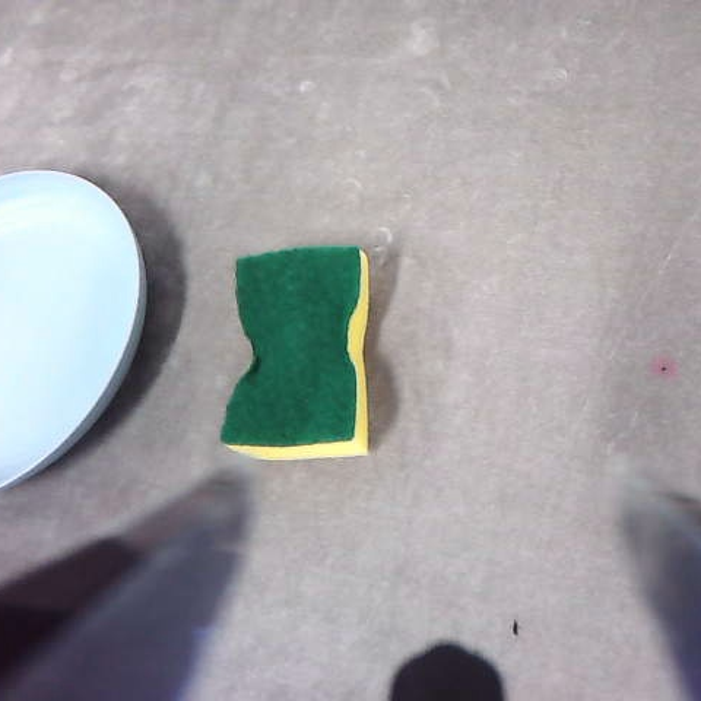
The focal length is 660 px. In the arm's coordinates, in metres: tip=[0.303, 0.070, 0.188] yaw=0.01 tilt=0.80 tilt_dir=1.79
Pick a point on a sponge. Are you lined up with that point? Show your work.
Sponge: at (300, 352)
Where the gripper would land if lowered straight down: (514, 561)
Offset right in the image ≈ -0.094 m
Offset up in the image ≈ 0.091 m
Image right, in the arm's axes = (cos(yaw), sin(yaw)) = (cos(0.01), sin(0.01)) = (1.000, 0.010)
Image up, in the arm's axes = (-sin(yaw), cos(yaw)) = (-0.010, 1.000)
Move = offset right × image right + offset up × image up = -0.094 × (1.000, 0.010) + 0.091 × (-0.010, 1.000) = (-0.095, 0.090) m
New position = tip + move = (0.303, 0.070) + (-0.095, 0.090) = (0.208, 0.160) m
Distance to move = √((-0.095)² + 0.090²) = 0.131 m
Lined up (within 0.02 m)? 0.131 ≥ 0.02, so no
